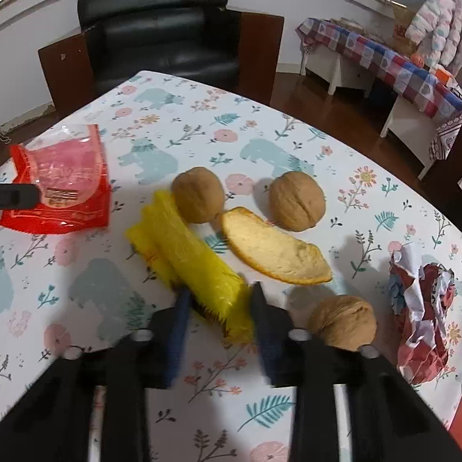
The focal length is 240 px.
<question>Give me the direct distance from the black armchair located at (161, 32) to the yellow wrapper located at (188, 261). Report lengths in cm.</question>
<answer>125.2cm</answer>
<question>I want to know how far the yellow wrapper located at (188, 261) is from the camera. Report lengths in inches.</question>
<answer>4.6in</answer>
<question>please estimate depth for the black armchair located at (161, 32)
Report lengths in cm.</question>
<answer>84.8cm</answer>
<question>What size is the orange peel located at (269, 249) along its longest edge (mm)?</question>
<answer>71mm</answer>
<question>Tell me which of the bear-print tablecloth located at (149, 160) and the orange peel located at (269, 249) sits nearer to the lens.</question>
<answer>the orange peel</answer>
